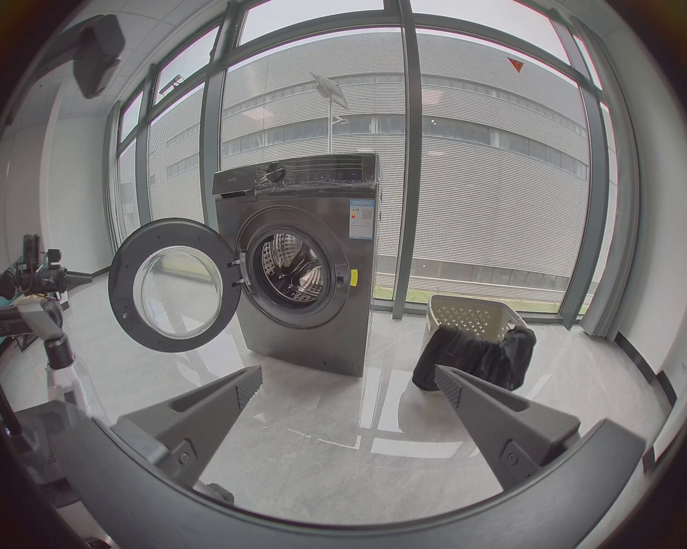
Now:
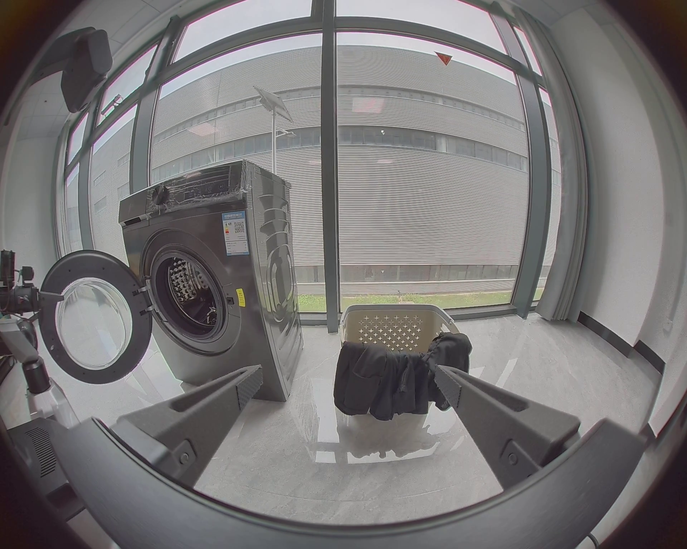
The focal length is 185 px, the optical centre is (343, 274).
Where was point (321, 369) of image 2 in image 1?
[390, 351]
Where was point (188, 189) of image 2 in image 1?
[312, 171]
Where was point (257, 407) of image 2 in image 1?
[334, 380]
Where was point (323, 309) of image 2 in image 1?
[391, 297]
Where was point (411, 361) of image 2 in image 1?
[491, 347]
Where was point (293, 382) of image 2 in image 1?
[366, 360]
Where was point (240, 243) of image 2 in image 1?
[365, 229]
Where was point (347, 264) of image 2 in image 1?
[418, 256]
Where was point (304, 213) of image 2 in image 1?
[383, 203]
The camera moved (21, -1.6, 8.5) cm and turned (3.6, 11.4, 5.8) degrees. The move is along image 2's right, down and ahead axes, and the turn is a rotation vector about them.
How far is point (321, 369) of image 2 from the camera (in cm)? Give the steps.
Match in image 1: (390, 351)
Lens distortion: too large to triangulate
Depth ≈ 83.5 cm
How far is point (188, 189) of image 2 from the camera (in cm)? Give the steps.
Match in image 1: (312, 171)
Lens distortion: too large to triangulate
Depth ≈ 38.2 cm
